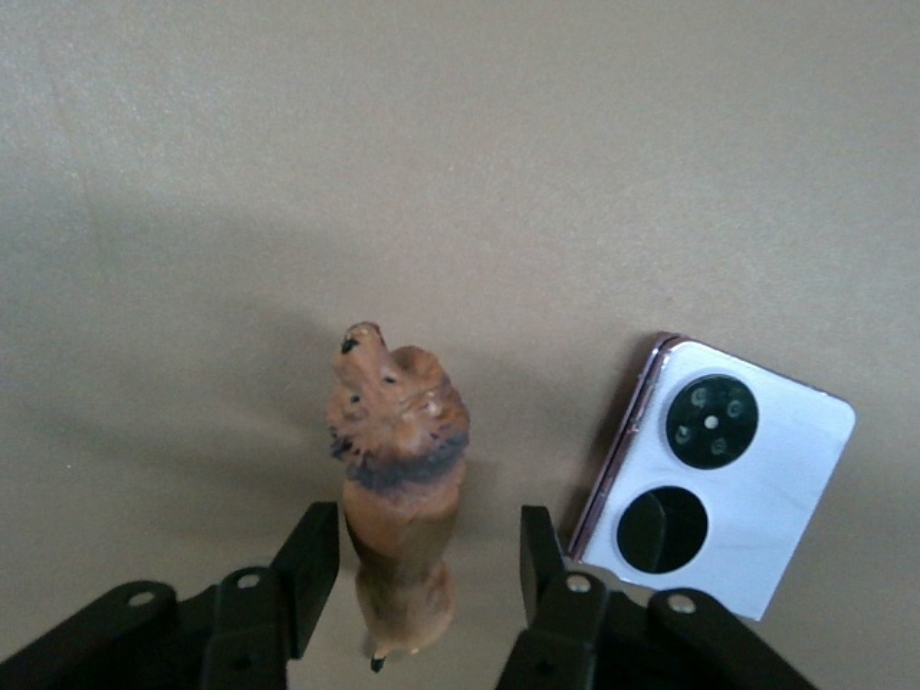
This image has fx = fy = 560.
the tiny reddish-brown lion statue width across ... 2.8 centimetres
